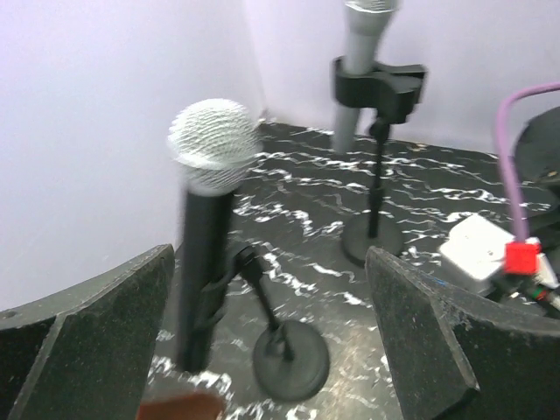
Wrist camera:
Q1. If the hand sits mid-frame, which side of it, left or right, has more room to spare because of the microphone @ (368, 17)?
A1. left

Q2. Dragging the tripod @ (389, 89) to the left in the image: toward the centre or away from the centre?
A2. toward the centre

